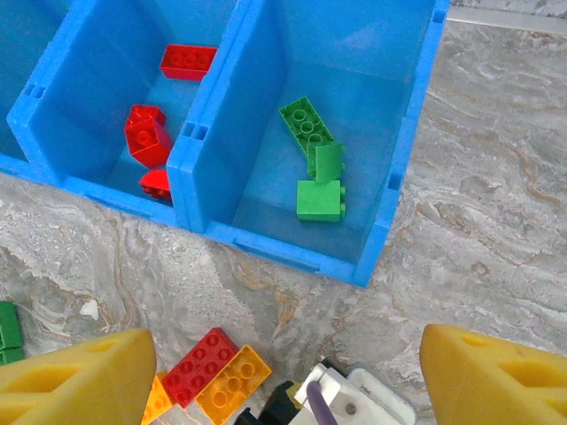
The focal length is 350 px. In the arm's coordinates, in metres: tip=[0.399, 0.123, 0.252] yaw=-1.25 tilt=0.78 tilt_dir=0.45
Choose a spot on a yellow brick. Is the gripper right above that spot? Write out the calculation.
Yellow brick: at (246, 371)
Spot straight below the gripper: (321, 334)
Gap right in the image ≈ -0.064 m
Gap up in the image ≈ -0.029 m
Image right, in the arm's axes = (cos(yaw), sin(yaw)) = (cos(-1.25), sin(-1.25)) = (0.315, -0.949)
Image up, in the arm's axes = (-sin(yaw), cos(yaw)) = (0.949, 0.315)
Move = gap right * image right + gap up * image up = -0.064 * (0.315, -0.949) + (-0.029) * (0.949, 0.315) = (-0.048, 0.052) m
New position = tip + move = (0.399, 0.123) + (-0.048, 0.052) = (0.351, 0.175) m
Distance to move = sqrt((-0.048)^2 + 0.052^2) = 0.071 m
Lined up (within 0.02 m)? 0.071 >= 0.02, so no
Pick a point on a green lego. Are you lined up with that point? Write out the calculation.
Green lego: at (306, 126)
Spot straight below the gripper: (321, 334)
Gap right in the image ≈ -0.004 m
Gap up in the image ≈ 0.196 m
Image right, in the arm's axes = (cos(yaw), sin(yaw)) = (cos(-1.25), sin(-1.25)) = (0.315, -0.949)
Image up, in the arm's axes = (-sin(yaw), cos(yaw)) = (0.949, 0.315)
Move = gap right * image right + gap up * image up = -0.004 * (0.315, -0.949) + 0.196 * (0.949, 0.315) = (0.185, 0.066) m
New position = tip + move = (0.399, 0.123) + (0.185, 0.066) = (0.584, 0.189) m
Distance to move = sqrt(0.185^2 + 0.066^2) = 0.196 m
Lined up (within 0.02 m)? 0.196 >= 0.02, so no
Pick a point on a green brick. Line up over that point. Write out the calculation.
Green brick: at (12, 327)
Spot straight below the gripper: (321, 334)
Gap right in the image ≈ -0.305 m
Gap up in the image ≈ 0.011 m
Image right, in the arm's axes = (cos(yaw), sin(yaw)) = (cos(-1.25), sin(-1.25)) = (0.315, -0.949)
Image up, in the arm's axes = (-sin(yaw), cos(yaw)) = (0.949, 0.315)
Move = gap right * image right + gap up * image up = -0.305 * (0.315, -0.949) + 0.011 * (0.949, 0.315) = (-0.086, 0.293) m
New position = tip + move = (0.399, 0.123) + (-0.086, 0.293) = (0.313, 0.416) m
Distance to move = sqrt((-0.086)^2 + 0.293^2) = 0.305 m
Already lined up (within 0.02 m)? 0.305 >= 0.02, so no
